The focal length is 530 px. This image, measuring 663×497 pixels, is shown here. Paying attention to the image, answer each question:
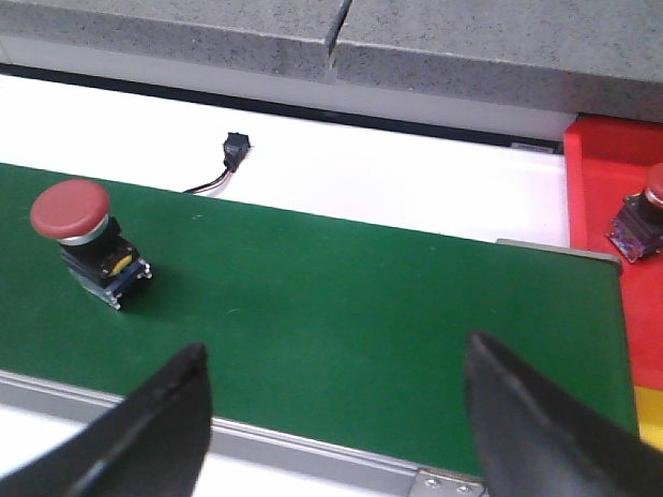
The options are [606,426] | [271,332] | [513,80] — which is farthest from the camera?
[513,80]

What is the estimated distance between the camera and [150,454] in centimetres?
8.0

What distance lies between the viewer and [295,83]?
49.9 cm

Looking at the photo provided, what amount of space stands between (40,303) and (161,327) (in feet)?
0.252

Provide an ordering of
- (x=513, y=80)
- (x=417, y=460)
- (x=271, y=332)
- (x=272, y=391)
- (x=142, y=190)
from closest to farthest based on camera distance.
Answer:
(x=417, y=460)
(x=272, y=391)
(x=271, y=332)
(x=142, y=190)
(x=513, y=80)

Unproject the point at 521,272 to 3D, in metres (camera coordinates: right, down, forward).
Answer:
(0.118, 0.015, 0.330)

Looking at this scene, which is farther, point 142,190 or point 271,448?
point 142,190

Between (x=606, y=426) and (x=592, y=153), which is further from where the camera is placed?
(x=592, y=153)

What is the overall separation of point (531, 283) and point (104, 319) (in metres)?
0.257

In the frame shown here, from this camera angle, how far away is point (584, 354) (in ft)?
0.978

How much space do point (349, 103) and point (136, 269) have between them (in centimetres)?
28.4

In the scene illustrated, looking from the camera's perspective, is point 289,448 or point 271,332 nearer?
point 289,448

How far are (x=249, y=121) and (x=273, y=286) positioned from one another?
0.252 m

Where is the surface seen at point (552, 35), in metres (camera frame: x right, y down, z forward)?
(0.185, -0.178, 0.442)

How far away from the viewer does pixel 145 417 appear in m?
0.082

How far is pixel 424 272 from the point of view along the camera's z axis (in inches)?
13.03

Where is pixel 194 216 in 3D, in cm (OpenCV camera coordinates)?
(-9.3, -2.2, 35.9)

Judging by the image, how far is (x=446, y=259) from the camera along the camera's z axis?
336 millimetres

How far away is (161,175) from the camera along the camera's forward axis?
0.481 meters

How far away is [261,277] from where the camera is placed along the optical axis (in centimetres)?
33.1

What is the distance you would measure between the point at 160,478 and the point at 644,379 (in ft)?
1.081

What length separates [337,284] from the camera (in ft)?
1.072

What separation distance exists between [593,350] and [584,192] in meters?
0.205
